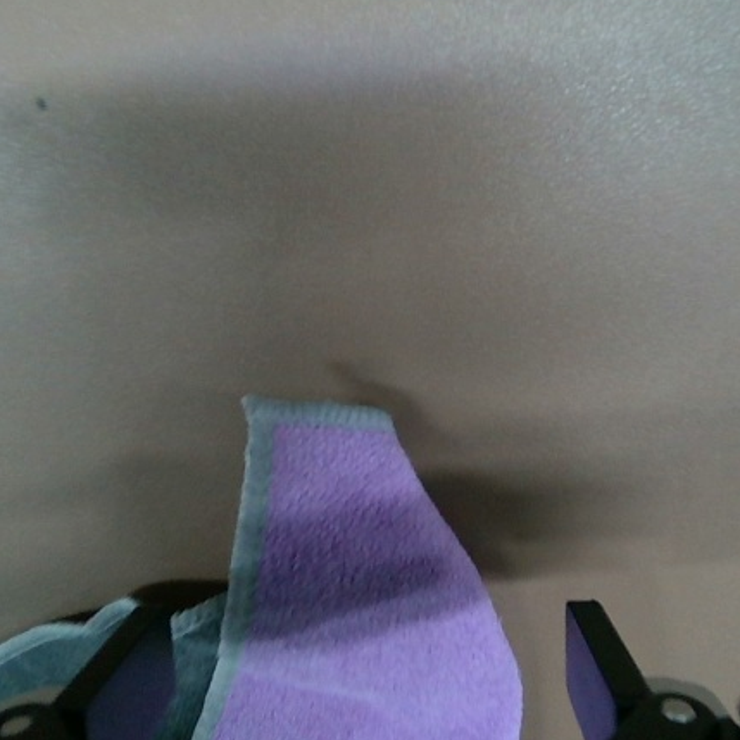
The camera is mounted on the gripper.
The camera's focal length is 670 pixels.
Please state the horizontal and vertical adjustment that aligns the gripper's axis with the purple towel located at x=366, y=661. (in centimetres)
Left 0.2 centimetres / down 1.9 centimetres.
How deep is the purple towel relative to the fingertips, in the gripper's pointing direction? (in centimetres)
1.0 centimetres.
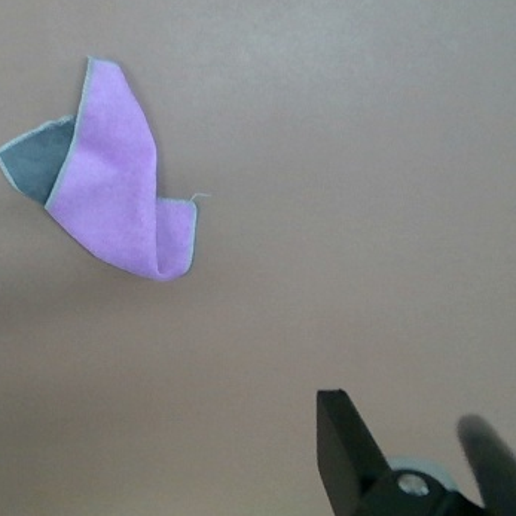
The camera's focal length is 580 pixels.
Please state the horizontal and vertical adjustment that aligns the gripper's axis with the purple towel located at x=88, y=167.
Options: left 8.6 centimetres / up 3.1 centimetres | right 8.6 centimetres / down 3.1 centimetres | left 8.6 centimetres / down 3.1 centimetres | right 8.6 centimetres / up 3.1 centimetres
left 8.6 centimetres / up 3.1 centimetres
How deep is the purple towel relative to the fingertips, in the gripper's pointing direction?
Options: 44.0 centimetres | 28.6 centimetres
44.0 centimetres
